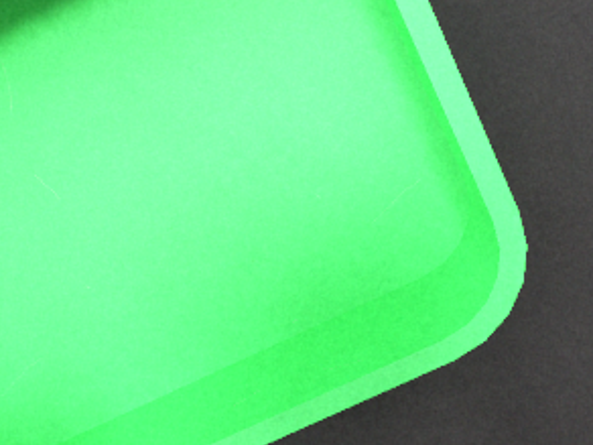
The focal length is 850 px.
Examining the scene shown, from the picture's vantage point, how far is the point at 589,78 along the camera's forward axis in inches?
6.50

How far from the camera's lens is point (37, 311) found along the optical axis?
0.587 ft

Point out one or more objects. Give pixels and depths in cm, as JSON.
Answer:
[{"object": "tray", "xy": [102, 196], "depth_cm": 17.1}]

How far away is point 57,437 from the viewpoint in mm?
189

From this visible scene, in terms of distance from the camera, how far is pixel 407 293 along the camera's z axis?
172mm

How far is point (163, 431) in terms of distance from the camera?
16.9cm

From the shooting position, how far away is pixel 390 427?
0.625 feet
